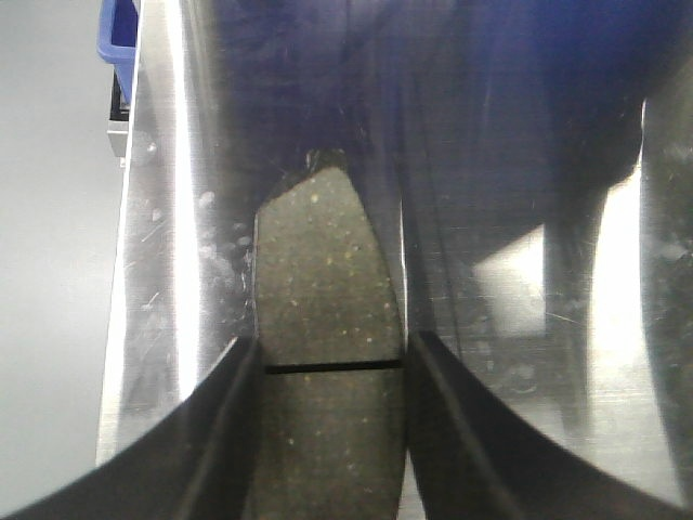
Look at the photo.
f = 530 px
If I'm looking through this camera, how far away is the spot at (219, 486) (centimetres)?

The depth of the spot at (219, 486) is 7.6 cm.

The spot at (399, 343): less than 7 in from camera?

yes

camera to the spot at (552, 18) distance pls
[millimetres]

The spot at (552, 18) has a depth from the camera of 350 mm.

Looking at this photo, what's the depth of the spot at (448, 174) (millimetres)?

The estimated depth of the spot at (448, 174) from the camera is 306 mm.

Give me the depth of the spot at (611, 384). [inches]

In this image, the depth of the spot at (611, 384) is roughly 10.4 in.

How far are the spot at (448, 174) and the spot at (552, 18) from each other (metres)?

In the real scene, the spot at (448, 174) and the spot at (552, 18) are separated by 0.137 m, point to point.

